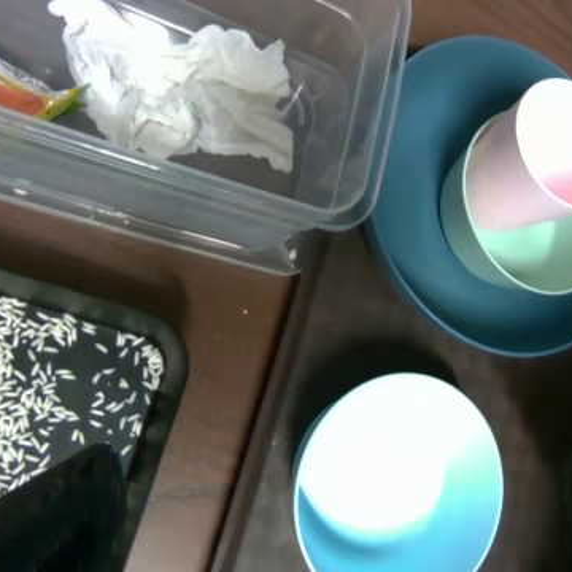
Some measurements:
Query: Quick one, camera's view: which side of the tissue is farther from the gripper, left or right?
A) left
B) right
Result: A)
Query: After turning this image 90 degrees to the right, is the dark blue plate at 474,72 in the top or bottom half?
A) bottom
B) top
Result: A)
Query: Would a gripper starting at the left edge of the image have more or less risk of hitting the pale blue-white bowl at 399,477 than one at the right edge?
A) less
B) more
Result: A)
Query: Swiping the tissue toward the gripper: left or right, from the camera's view?
A) right
B) left
Result: A)
